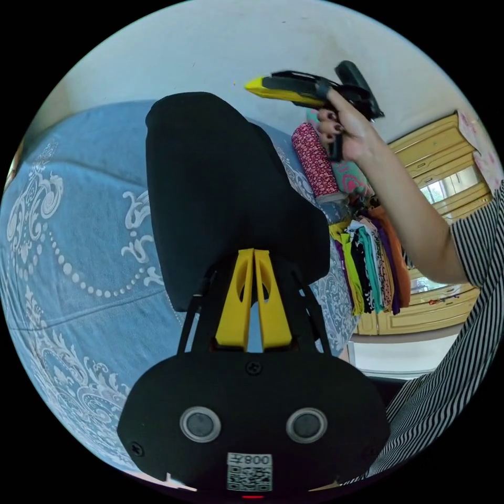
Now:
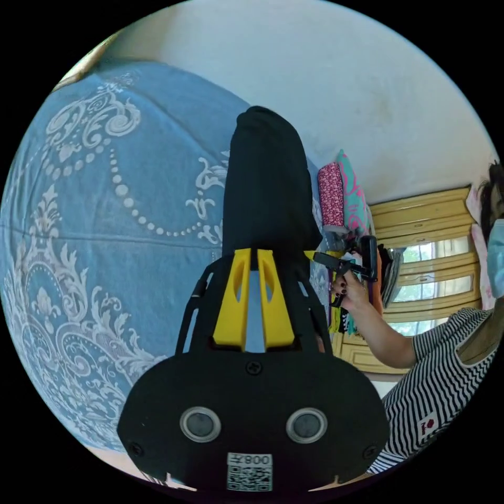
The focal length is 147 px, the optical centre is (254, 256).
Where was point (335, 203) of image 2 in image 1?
[321, 168]
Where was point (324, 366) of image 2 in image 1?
on the gripper
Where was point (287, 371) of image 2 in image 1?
on the gripper
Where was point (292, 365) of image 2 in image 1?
on the gripper
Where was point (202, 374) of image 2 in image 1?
on the gripper
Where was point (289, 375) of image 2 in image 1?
on the gripper
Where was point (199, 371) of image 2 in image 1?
on the gripper
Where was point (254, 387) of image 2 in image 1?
on the gripper
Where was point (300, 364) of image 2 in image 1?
on the gripper
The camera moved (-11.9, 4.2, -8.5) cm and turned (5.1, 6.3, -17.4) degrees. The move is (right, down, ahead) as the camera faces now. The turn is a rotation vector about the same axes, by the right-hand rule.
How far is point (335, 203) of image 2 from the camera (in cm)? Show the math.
Same point in image 1: (321, 168)
Lens distortion: too large to triangulate
Depth by eye ≈ 83.8 cm
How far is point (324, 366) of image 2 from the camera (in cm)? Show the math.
Same point in image 1: it moves with the camera, so can't triangulate
Depth by eye ≈ 4.6 cm
